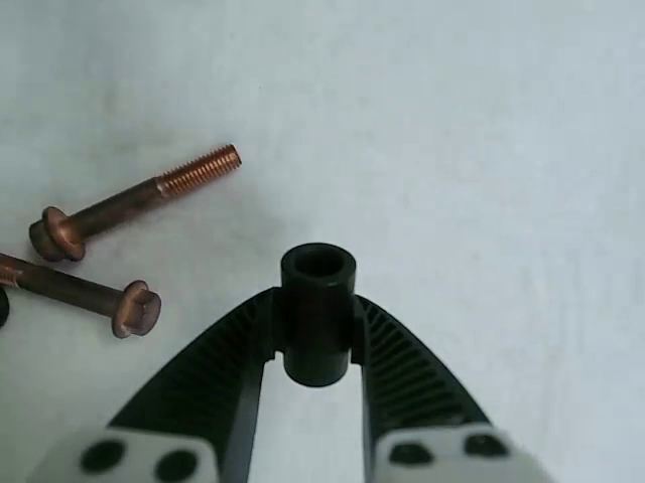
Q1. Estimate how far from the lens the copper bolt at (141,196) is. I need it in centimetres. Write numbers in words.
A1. Sixteen centimetres.

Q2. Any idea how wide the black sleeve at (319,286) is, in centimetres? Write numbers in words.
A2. Two centimetres.

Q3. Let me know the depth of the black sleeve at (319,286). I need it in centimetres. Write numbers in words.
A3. Twelve centimetres.

